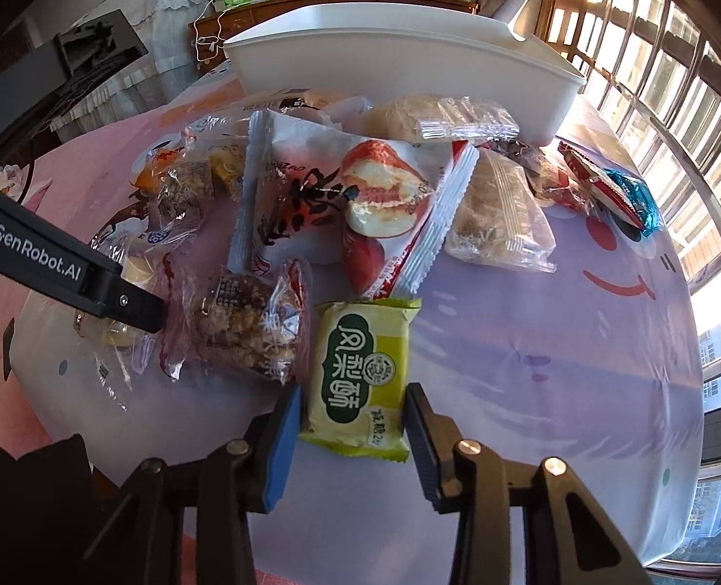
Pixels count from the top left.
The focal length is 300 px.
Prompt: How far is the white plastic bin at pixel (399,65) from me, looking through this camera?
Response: About 7.1 in

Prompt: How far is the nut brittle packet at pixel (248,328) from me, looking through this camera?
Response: About 4.3 in

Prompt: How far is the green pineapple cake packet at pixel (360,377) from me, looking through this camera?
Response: About 4.5 in

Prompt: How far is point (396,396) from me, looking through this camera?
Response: About 4.3 in

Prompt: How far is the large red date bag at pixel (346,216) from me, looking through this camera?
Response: About 4.1 in

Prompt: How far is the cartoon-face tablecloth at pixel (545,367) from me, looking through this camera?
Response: About 5.1 in

